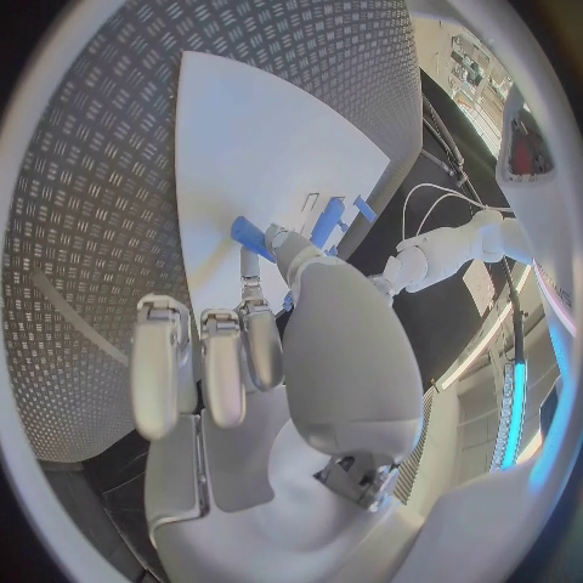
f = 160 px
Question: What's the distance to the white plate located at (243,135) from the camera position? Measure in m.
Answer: 0.078 m

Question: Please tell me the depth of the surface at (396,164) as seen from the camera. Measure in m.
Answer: 0.325 m

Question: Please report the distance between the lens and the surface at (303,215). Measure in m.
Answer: 0.169 m

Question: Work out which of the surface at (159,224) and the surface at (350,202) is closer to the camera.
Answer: the surface at (159,224)

